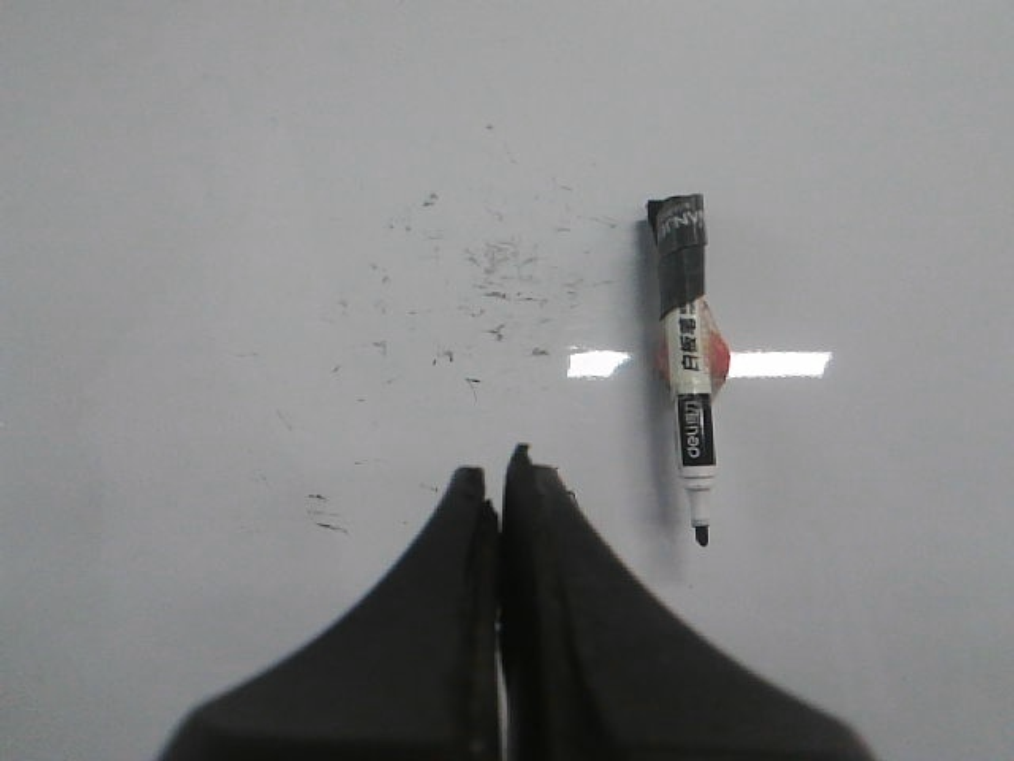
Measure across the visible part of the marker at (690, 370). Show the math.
Real size ≈ 13.7 cm
Edge pixels: (674, 196), (706, 544)
Size in pixels = sqrt((706 - 674)^2 + (544 - 196)^2) = 349 px
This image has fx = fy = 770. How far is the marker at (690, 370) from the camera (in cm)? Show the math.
Distance = focal length * real size / size in pixels = 770 * 13.7 / 349 = 30.2 cm
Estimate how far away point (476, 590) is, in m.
0.093
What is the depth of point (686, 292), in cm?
30.4
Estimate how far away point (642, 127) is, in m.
0.338
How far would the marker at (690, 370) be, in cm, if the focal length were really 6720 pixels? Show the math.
Distance = focal length * real size / size in pixels = 6720 * 13.7 / 349 = 263.8 cm
